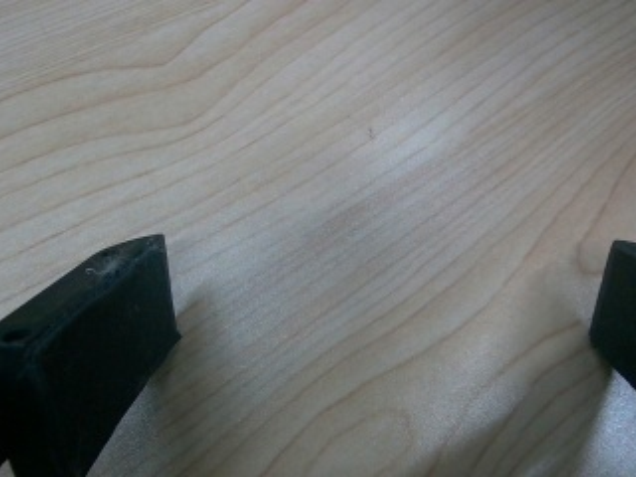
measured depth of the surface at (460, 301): 9.7 cm.
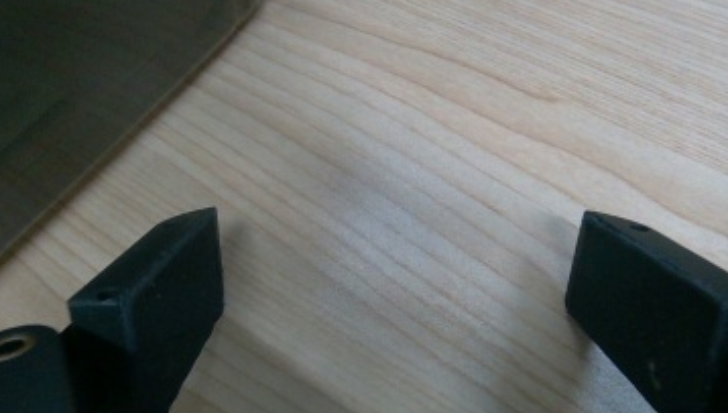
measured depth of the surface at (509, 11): 15.0 cm.
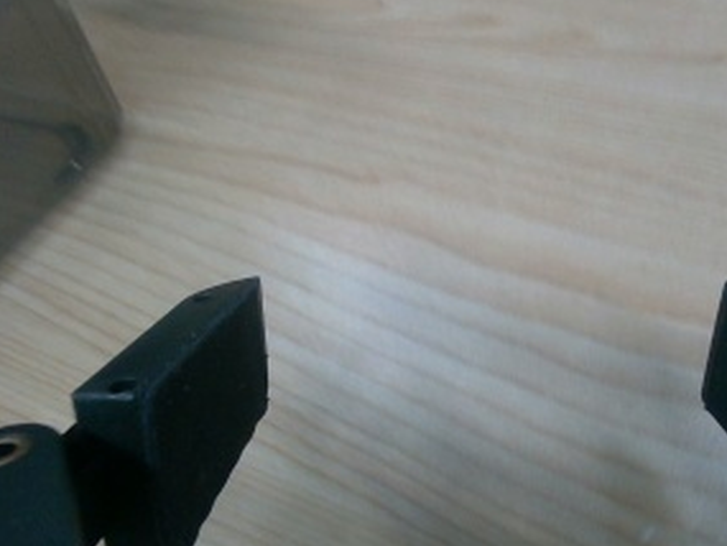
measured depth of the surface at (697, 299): 12.7 cm.
